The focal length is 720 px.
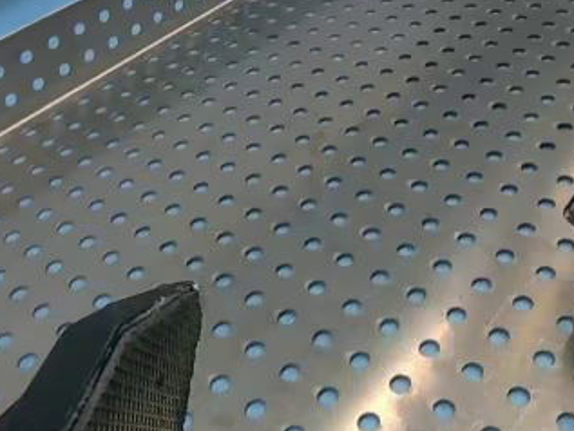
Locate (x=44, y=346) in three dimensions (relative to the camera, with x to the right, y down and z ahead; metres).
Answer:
(-0.079, 0.043, 0.244)

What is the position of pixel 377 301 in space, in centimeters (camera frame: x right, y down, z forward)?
(3.0, 2.8, 23.4)

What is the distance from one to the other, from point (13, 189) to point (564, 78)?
0.243m

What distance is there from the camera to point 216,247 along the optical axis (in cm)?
26.6

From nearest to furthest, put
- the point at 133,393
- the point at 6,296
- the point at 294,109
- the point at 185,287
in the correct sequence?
the point at 133,393 < the point at 185,287 < the point at 6,296 < the point at 294,109

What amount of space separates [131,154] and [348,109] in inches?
3.82

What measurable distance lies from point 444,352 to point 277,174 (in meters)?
0.109

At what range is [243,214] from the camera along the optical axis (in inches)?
10.90

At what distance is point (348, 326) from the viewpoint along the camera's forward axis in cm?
22.8

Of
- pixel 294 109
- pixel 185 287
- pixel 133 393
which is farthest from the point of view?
pixel 294 109

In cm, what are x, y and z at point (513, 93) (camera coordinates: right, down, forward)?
(10.0, -5.4, 30.7)

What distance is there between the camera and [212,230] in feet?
0.895

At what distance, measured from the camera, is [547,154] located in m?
0.274

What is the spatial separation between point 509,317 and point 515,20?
7.57 inches

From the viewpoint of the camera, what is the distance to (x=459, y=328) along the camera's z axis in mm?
220

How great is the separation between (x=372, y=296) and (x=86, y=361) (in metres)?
0.165

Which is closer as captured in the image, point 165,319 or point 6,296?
point 165,319

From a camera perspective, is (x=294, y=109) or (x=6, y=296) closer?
(x=6, y=296)

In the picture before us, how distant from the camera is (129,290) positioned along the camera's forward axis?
0.252 metres

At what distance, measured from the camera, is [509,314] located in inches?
8.69

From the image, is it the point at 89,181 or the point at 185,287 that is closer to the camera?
the point at 185,287

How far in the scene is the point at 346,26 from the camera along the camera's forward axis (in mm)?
373

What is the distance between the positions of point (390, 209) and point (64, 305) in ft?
0.395
